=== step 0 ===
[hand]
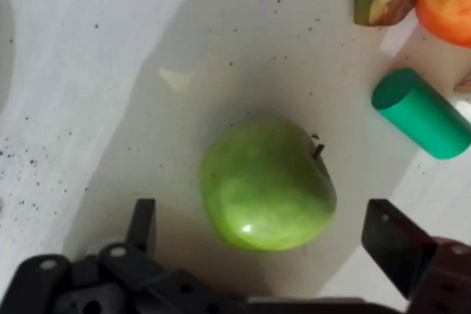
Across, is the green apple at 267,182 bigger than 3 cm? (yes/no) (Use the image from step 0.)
yes
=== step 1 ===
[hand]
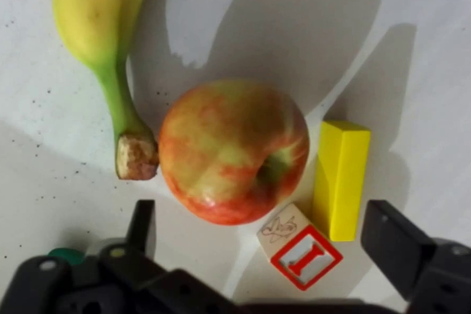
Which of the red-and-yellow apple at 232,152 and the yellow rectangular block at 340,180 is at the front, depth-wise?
the red-and-yellow apple
